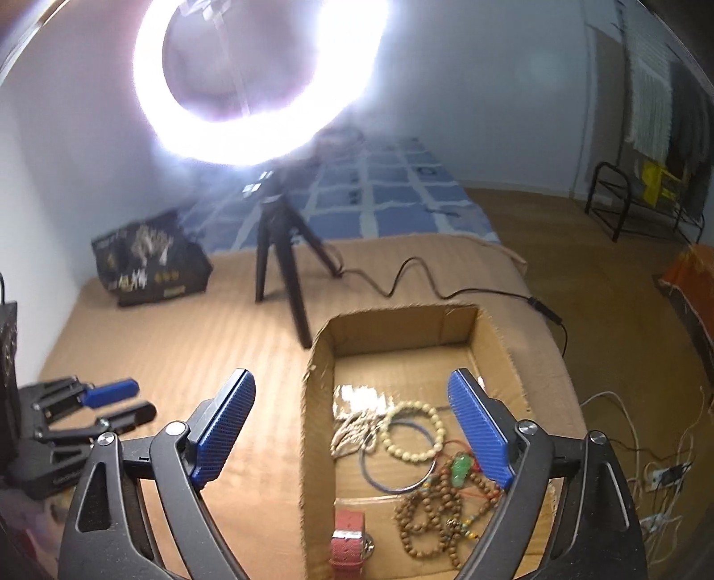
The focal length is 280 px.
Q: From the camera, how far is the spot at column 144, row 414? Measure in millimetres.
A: 148 millimetres
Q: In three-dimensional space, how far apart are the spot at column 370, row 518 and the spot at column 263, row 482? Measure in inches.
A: 4.1 inches
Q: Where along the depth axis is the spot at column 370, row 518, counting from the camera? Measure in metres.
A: 0.171 metres
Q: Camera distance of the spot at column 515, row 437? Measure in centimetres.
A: 6.5 centimetres
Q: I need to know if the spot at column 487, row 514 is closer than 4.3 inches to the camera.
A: No
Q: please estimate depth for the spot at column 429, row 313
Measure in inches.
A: 10.6 inches
